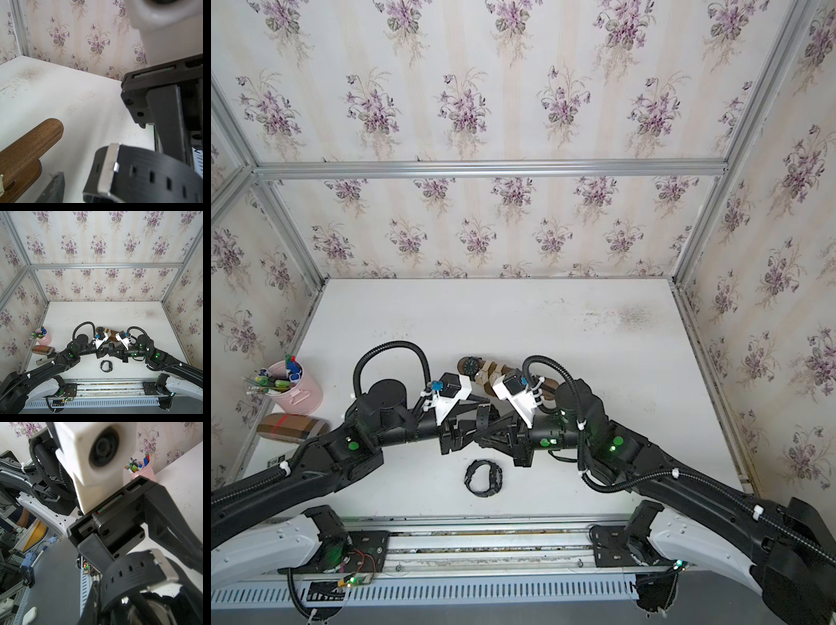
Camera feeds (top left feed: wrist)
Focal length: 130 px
whats the distance to the black perforated-strap watch seen at (137, 178) from the gripper fingers
Answer in metres. Answer in JSON.

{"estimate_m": 0.045}

Is the gripper more to the left than the dark brown wooden bar stand seen at (26, 149) is? Answer in JSON.

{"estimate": false}

